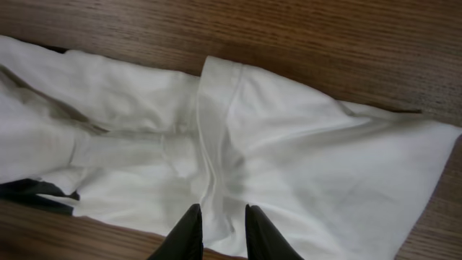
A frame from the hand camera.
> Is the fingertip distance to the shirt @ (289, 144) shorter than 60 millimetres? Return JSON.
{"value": false}
